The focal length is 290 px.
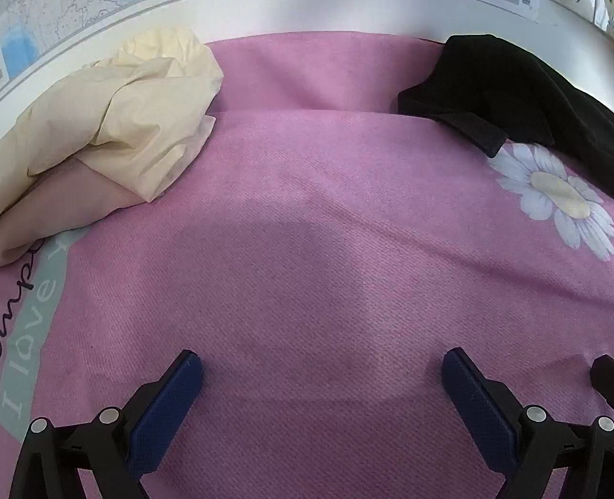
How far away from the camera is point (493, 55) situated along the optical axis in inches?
8.17

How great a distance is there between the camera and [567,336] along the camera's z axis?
0.342 feet

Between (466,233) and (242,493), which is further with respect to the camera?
(466,233)

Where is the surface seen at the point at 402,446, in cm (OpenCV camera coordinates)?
(3.5, 7.3, 8.8)

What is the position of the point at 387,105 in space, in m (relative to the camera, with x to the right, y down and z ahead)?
(0.091, -0.167, 0.302)

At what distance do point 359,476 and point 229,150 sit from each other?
0.22 m

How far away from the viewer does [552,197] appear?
17.5cm

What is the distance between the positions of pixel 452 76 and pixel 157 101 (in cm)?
28.5

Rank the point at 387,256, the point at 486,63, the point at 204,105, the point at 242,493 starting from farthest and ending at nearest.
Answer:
the point at 486,63
the point at 204,105
the point at 387,256
the point at 242,493

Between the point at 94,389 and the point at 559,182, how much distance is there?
1.187 ft

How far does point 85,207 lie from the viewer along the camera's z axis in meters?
0.16

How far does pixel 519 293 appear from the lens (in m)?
0.12

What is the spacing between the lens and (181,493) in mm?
75

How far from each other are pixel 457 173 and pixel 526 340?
0.418ft

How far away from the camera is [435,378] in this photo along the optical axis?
0.340 feet

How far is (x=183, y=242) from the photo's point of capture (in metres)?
0.16

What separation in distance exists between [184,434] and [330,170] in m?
0.17

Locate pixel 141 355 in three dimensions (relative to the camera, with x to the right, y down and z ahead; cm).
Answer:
(-7.7, 4.7, 11.4)

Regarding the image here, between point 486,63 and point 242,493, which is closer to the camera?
point 242,493

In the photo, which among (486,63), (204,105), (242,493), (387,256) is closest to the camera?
(242,493)

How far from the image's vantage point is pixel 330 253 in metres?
0.15

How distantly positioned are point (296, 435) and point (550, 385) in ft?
0.39

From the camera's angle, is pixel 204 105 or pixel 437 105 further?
pixel 437 105
